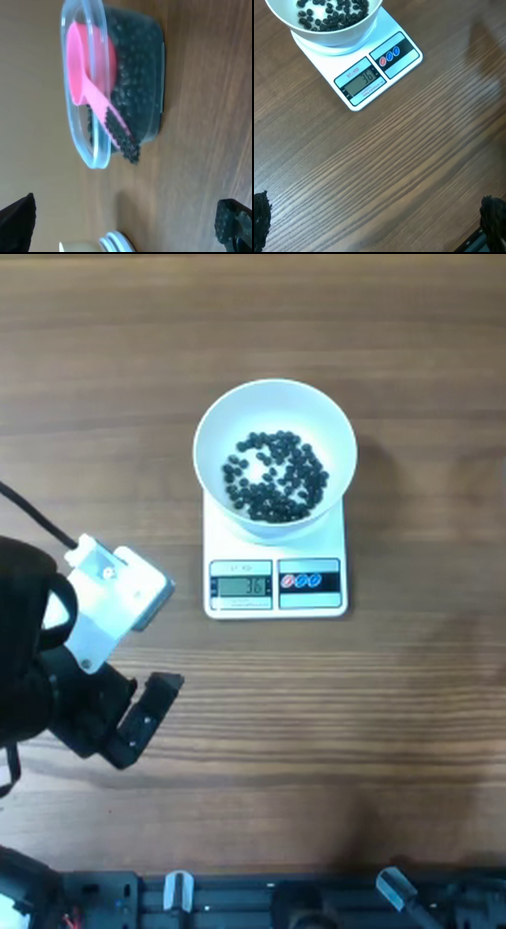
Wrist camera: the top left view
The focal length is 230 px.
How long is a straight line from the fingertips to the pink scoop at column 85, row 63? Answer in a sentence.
The Euclidean distance from the gripper fingertips to the pink scoop at column 85, row 63 is 12.2 cm.

